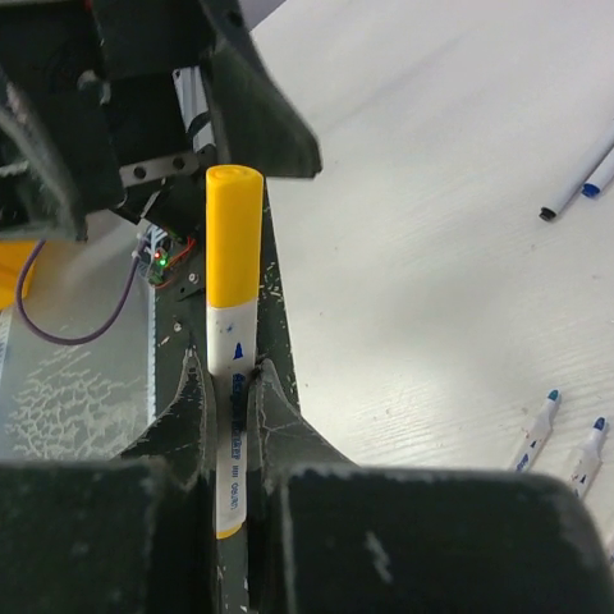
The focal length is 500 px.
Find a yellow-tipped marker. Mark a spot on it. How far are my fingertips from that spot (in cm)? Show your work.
Where the fingertips would meet: at (235, 365), depth ≈ 14.9 cm
Yellow-tipped marker: at (234, 186), depth ≈ 9.8 cm
Ahead = object depth − fingertip depth = 9.8 − 14.9 = -5.1 cm
Right of the fingertips ≈ 0.0 cm
Down from the fingertips ≈ -4.1 cm
Total distance = √(ahead² + right² + down²) = √((-5.1)² + 0.0² + (-4.1)²) = 6.5 cm
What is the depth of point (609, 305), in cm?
27.8
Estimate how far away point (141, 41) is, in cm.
20.8
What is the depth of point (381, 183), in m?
0.416
